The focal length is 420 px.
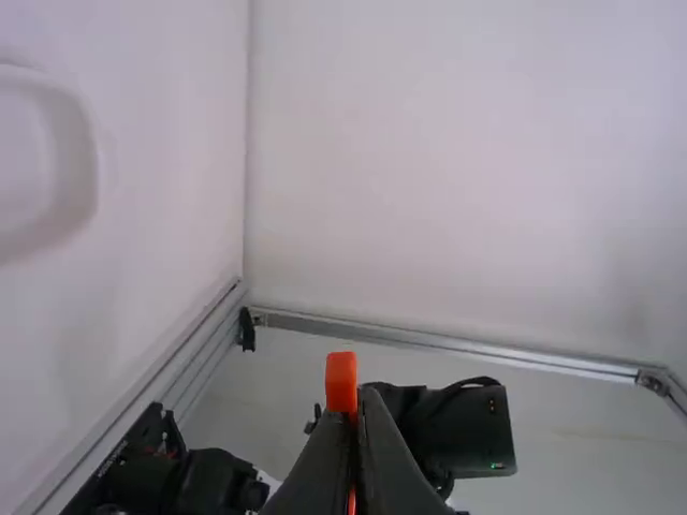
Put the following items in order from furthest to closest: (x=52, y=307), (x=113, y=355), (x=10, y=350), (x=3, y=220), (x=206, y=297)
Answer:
(x=206, y=297) → (x=113, y=355) → (x=52, y=307) → (x=10, y=350) → (x=3, y=220)

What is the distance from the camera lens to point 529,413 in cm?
95.3

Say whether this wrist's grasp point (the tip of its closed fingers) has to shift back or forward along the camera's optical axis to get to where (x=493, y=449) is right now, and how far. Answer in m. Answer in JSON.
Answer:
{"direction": "forward", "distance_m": 0.175}

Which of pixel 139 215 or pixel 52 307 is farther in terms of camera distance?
pixel 139 215

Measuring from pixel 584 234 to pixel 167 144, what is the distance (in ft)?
2.650

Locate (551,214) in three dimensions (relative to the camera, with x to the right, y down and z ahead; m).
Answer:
(0.413, -0.099, 0.869)

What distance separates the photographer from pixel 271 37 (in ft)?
2.691

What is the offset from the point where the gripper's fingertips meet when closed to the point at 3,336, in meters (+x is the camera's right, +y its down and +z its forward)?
(-0.306, 0.031, 0.269)

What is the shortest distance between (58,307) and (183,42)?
0.395 meters

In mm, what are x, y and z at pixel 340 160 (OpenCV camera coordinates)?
(-25, -213, 882)

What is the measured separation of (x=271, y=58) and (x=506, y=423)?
80.5 cm

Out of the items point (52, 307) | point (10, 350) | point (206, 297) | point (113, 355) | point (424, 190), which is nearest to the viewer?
point (10, 350)

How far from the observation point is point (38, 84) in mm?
323

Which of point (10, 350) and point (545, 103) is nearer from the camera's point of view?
point (10, 350)

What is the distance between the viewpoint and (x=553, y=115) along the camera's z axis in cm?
80.2

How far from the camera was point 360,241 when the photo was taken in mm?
937

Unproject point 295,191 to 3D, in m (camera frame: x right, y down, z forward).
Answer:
(-0.125, -0.153, 0.916)

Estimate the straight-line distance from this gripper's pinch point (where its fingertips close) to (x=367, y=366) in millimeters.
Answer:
915

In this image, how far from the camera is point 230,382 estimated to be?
990 millimetres

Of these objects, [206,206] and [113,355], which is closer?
[113,355]

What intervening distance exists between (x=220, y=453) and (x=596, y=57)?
890mm

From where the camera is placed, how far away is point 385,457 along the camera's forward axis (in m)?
0.064

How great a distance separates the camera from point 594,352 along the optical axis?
0.967 metres

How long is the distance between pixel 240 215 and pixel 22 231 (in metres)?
0.586

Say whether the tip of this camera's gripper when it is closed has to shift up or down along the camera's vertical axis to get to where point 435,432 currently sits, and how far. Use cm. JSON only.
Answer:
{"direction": "down", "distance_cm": 8.2}

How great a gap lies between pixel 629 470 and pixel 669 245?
0.461 m

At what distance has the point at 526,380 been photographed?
3.140 feet
